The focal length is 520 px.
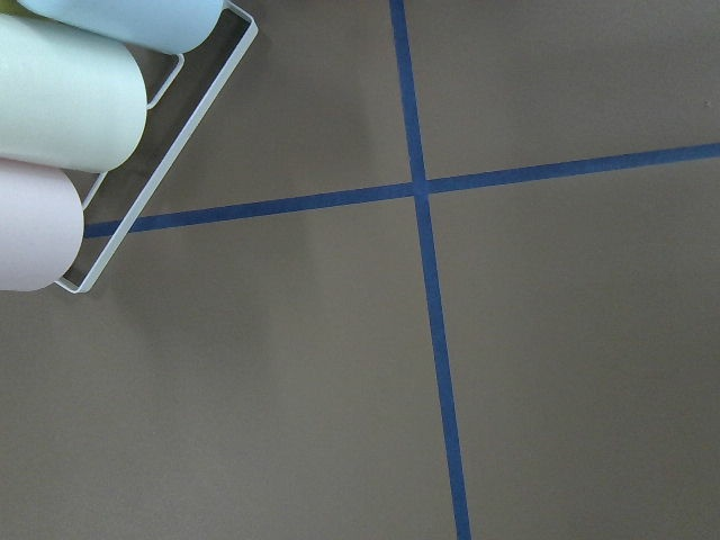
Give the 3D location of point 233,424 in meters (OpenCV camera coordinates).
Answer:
(-0.090, 0.107, 0.371)

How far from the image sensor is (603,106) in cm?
36.4

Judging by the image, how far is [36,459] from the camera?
373 millimetres

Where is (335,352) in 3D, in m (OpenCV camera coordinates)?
(-0.017, 0.056, 0.369)

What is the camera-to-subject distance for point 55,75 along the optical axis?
0.777 feet

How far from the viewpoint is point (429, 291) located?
368mm

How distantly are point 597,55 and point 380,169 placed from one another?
17.0cm

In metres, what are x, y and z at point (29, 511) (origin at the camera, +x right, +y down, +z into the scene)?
(-0.238, 0.172, 0.374)

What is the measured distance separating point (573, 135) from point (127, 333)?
1.123ft

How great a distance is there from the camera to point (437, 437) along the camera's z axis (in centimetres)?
36.9

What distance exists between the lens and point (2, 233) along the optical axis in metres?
0.245

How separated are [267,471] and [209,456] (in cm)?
4.2

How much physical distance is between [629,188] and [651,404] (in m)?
0.152

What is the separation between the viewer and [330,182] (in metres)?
0.367

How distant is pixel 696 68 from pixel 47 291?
483 mm

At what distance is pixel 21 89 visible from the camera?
226mm

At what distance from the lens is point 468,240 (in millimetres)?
367

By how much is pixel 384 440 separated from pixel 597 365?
0.159 metres
